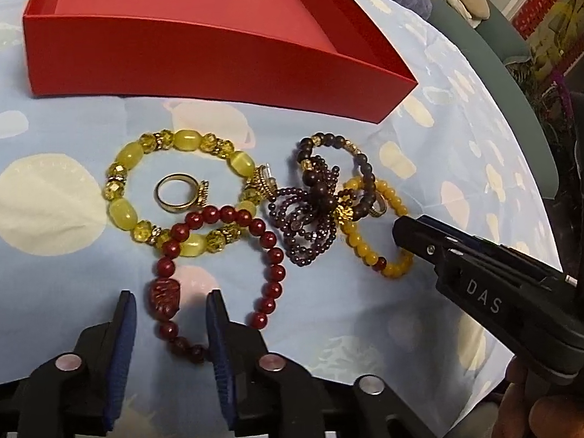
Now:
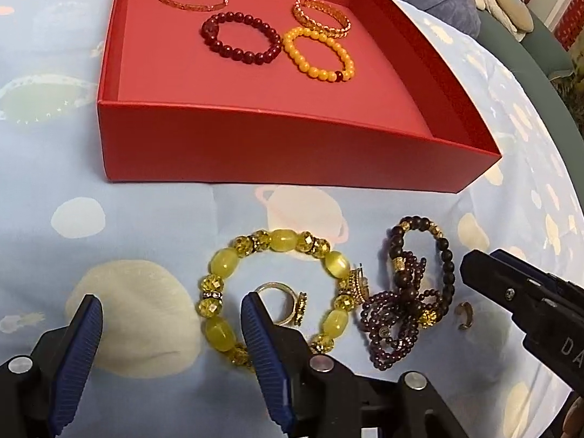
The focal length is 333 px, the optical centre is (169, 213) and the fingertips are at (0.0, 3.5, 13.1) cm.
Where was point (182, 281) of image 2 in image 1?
[91, 171]
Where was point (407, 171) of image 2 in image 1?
[317, 91]
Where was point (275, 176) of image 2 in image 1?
[185, 91]
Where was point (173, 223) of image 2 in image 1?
[86, 125]
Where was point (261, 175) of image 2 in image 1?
[172, 89]
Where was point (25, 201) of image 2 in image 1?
out of view
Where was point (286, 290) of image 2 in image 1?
[190, 181]
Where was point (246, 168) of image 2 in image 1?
[157, 82]
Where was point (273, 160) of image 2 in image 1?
[183, 75]
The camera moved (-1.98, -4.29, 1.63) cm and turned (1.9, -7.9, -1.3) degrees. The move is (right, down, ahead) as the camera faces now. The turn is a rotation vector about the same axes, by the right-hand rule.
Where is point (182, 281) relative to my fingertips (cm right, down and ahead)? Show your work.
Same point in image 1: (91, 171)
Lens distortion: small
With the camera's turn undone = (91, 171) rotated by (-1.9, 7.9, 1.3) degrees = (139, 182)
Parallax in y = 182 − 281 = -99 px
Pixels from centre = 182 − 213 = -31 px
Depth = (focal length × move down − pixels from centre × move ahead) / parallax = (333 × (-4.29) − (-31) × 1.63) / (-99) = (-1428.57 − (-50.53)) / (-99) = -1378.04 / (-99) = 13.9 cm
Right of the camera = (x − centre x) × depth / focal length = (182 − 169) × 13.9 / 333 = 0.5 cm
Down from the camera = (y − centre y) × depth / focal length = (281 − 213) × 13.9 / 333 = 2.8 cm
From the fingertips = (right, down, depth) − fingertips = (0.5, 2.8, 13.9) − (0.0, 3.5, 13.1) = (0.5, -0.7, 0.8) cm
Would the fingertips close on that exact spot? maybe
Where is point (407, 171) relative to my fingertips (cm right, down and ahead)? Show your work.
Same point in image 1: (317, 91)
Lens distortion: too large to triangulate
Depth ≈ 14.7 cm
Right of the camera ≈ 12.9 cm
Down from the camera ≈ -2.3 cm
From the fingertips = (right, down, depth) − fingertips = (12.9, -2.3, 14.7) − (0.0, 3.5, 13.1) = (12.9, -5.8, 1.6) cm
Would the fingertips close on that exact spot? no
